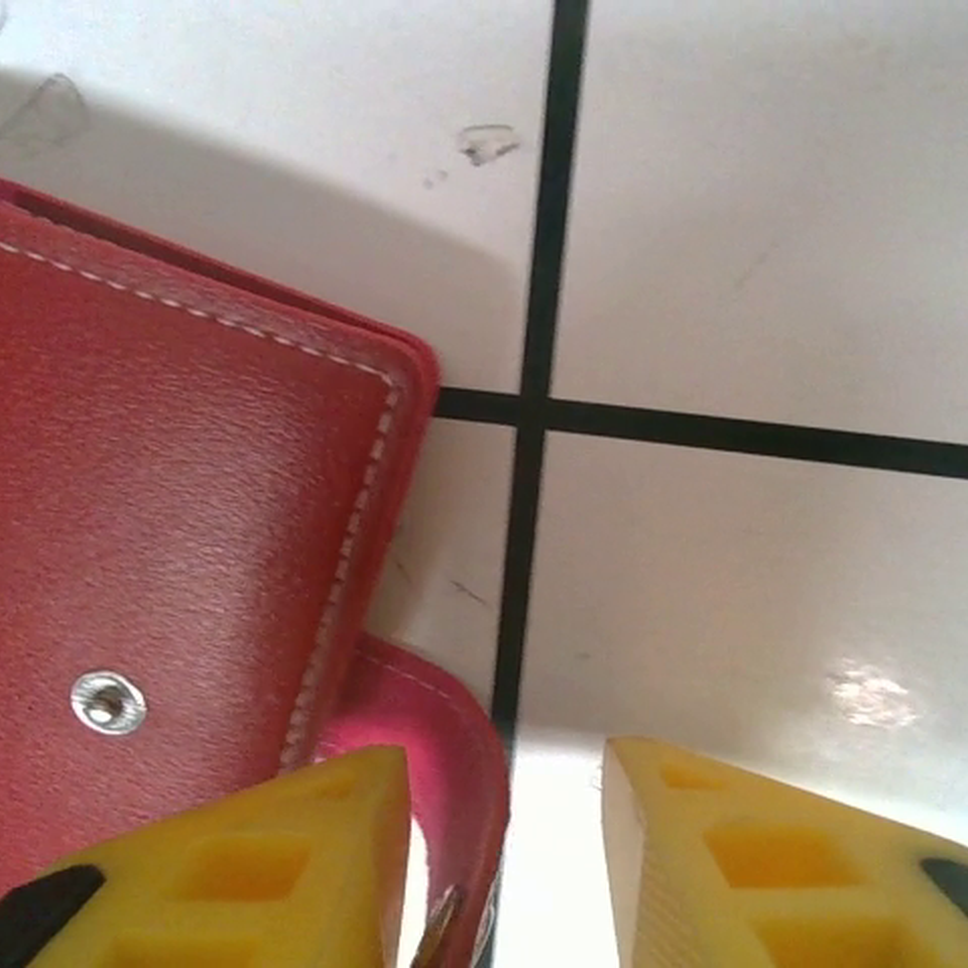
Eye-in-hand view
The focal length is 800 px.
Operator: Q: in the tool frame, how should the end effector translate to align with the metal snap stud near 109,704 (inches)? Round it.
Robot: left by 2 in and up by 0 in
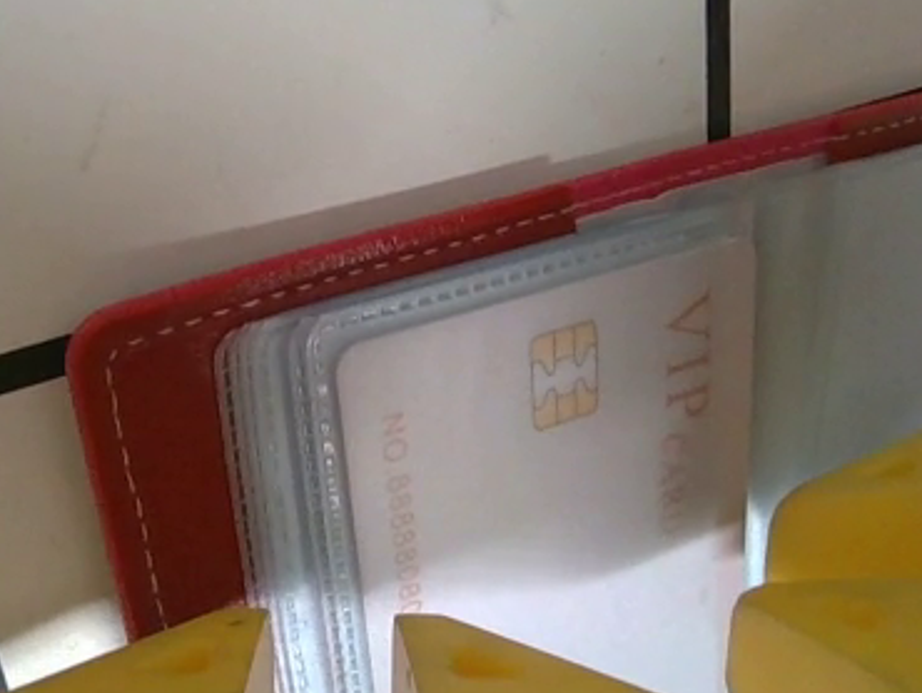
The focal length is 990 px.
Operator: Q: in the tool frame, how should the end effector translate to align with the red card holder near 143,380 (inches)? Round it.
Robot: left by 1 in and up by 1 in
